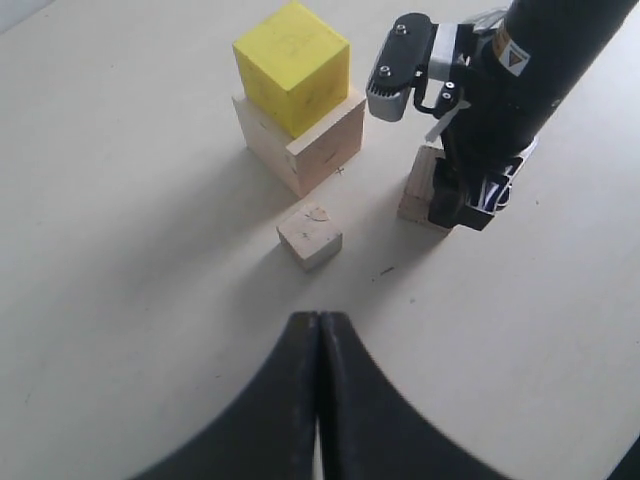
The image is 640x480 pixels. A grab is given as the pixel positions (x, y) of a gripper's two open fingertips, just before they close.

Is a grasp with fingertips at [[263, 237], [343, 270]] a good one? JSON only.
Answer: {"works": true}

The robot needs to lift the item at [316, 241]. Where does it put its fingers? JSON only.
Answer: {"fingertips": [[281, 263], [339, 221]]}

